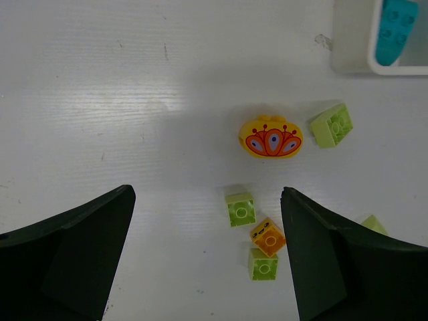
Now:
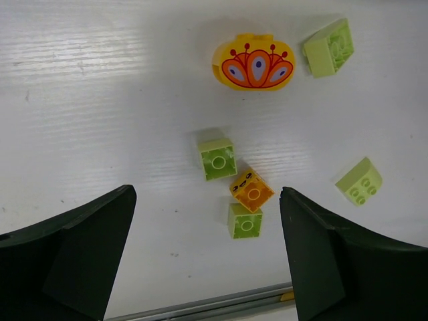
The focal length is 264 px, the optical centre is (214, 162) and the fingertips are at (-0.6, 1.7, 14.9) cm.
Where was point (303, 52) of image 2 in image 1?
[310, 128]
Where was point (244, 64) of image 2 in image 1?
[262, 139]
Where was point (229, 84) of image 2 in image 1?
[251, 153]
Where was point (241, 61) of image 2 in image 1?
[261, 136]
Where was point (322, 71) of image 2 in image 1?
[325, 143]
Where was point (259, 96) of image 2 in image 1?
[275, 162]
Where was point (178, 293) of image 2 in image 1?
out of view
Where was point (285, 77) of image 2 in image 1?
[295, 149]
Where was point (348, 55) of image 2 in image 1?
[348, 131]
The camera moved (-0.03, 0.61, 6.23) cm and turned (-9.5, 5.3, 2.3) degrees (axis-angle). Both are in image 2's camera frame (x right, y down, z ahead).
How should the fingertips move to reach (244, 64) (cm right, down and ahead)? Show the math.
Match in image 1: (262, 139)
Lens distortion: small
Corrected for the turn = (262, 139) rotated by (9.5, -5.3, -2.3) degrees = (236, 93)
Shift in y = 93 − 64 = 29 px
Pixels from centre = 93 − 162 = -69 px
Depth = (focal length × move down − pixels from centre × move ahead) / shift = (264 × 0.61 − (-69) × 6.23) / 29 = (161.04 − (-429.87)) / 29 = 590.91 / 29 = 20.4 cm
Right of the camera = (x − centre x) × depth / focal length = (244 − 214) × 20.4 / 264 = 2.3 cm
Down from the camera = (y − centre y) × depth / focal length = (64 − 162) × 20.4 / 264 = -7.6 cm
From the fingertips = (right, down, depth) − fingertips = (2.3, -7.6, 20.4) − (-0.6, 1.7, 14.9) = (2.9, -9.3, 5.5) cm
Would the fingertips close on that exact spot? no
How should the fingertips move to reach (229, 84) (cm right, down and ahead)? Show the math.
Match in image 1: (251, 153)
Lens distortion: small
Corrected for the turn = (251, 153) rotated by (9.5, -5.3, -2.3) degrees = (226, 108)
Shift in y = 108 − 84 = 24 px
Pixels from centre = 108 − 162 = -54 px
Depth = (focal length × move down − pixels from centre × move ahead) / shift = (264 × 0.61 − (-54) × 6.23) / 24 = (161.04 − (-336.42)) / 24 = 497.46 / 24 = 20.7 cm
Right of the camera = (x − centre x) × depth / focal length = (229 − 214) × 20.7 / 264 = 1.2 cm
Down from the camera = (y − centre y) × depth / focal length = (84 − 162) × 20.7 / 264 = -6.1 cm
From the fingertips = (right, down, depth) − fingertips = (1.2, -6.1, 20.7) − (-0.6, 1.7, 14.9) = (1.8, -7.8, 5.8) cm
Would the fingertips close on that exact spot? no
